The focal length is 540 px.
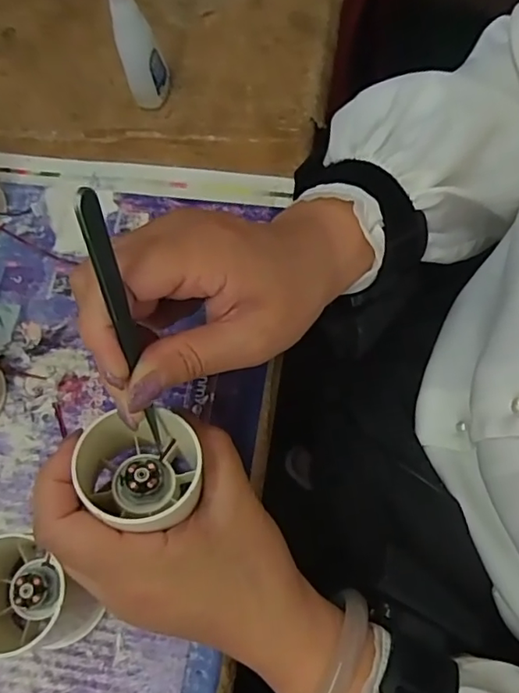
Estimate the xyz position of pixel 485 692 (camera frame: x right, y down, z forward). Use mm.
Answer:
(106, 162, 236)

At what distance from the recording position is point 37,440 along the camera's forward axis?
0.31m

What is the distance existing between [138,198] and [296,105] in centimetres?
12.0

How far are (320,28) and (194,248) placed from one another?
0.882 feet

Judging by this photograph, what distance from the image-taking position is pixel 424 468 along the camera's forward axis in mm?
314

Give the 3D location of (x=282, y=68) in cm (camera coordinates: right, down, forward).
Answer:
(1.7, -18.4, 38.1)

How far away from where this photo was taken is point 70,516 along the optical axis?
21.2 centimetres

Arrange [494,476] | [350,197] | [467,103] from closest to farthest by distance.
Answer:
1. [494,476]
2. [350,197]
3. [467,103]

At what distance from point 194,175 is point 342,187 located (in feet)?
0.40

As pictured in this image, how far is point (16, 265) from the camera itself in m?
0.35

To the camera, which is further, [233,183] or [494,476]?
[233,183]

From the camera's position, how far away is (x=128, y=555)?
21.2cm

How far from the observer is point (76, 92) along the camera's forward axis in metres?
0.40

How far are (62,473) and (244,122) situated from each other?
0.837 ft

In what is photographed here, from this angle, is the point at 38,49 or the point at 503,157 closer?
the point at 503,157

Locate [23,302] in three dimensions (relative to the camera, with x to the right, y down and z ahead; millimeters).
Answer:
(-140, -24, 339)

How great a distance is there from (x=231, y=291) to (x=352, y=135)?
15.5cm

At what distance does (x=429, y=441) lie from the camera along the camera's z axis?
0.32 m

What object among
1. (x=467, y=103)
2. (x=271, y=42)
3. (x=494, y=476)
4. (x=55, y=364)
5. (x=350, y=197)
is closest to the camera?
(x=494, y=476)

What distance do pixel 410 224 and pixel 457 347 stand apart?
3.30 inches

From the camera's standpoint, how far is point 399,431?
1.066 feet

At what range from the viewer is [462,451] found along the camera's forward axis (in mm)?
304
